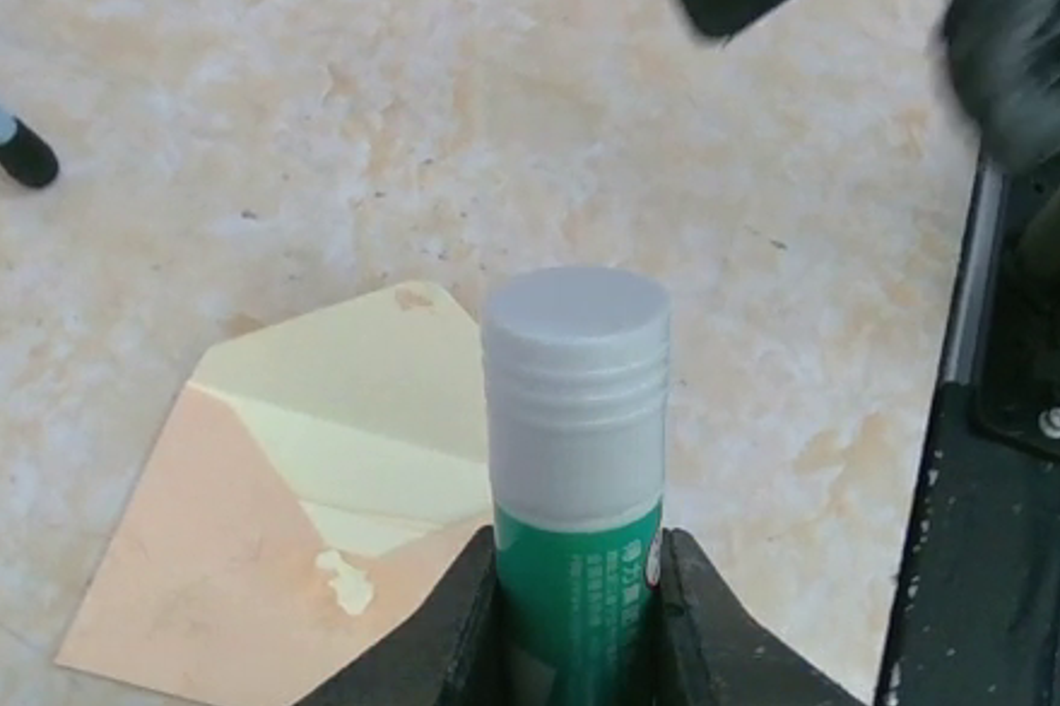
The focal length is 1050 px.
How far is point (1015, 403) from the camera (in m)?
0.45
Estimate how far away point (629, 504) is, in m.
0.11
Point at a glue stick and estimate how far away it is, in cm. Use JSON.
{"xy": [572, 319], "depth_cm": 10.2}
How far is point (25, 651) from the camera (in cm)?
34.3
